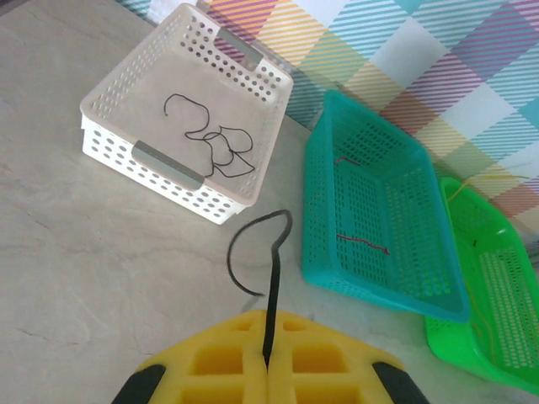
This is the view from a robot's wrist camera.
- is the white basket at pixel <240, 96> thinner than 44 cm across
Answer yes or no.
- Yes.
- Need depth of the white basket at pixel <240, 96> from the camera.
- 58 cm, roughly.
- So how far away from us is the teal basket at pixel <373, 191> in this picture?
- Its depth is about 67 cm.
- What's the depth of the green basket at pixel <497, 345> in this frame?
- Maybe 63 cm.
